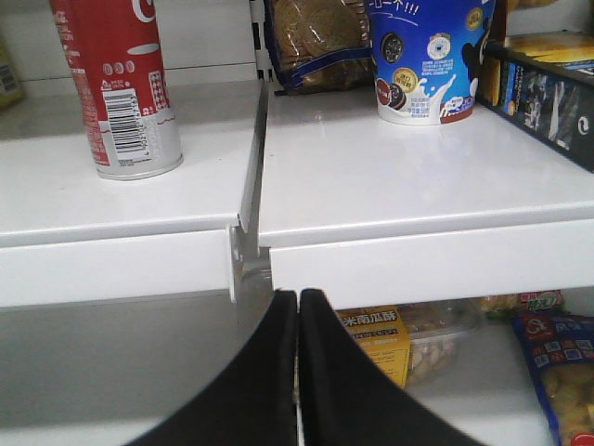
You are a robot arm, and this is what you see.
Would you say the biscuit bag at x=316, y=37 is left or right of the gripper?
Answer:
right
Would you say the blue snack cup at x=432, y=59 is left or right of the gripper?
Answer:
right
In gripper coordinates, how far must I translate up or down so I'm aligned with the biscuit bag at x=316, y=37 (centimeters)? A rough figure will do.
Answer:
up: 6 centimeters
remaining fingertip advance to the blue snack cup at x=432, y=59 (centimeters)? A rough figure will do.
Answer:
20 centimeters
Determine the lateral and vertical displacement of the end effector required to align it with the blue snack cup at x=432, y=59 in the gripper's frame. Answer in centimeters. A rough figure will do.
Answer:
right: 9 centimeters; up: 5 centimeters
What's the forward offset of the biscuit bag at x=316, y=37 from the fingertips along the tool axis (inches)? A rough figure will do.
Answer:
13 inches
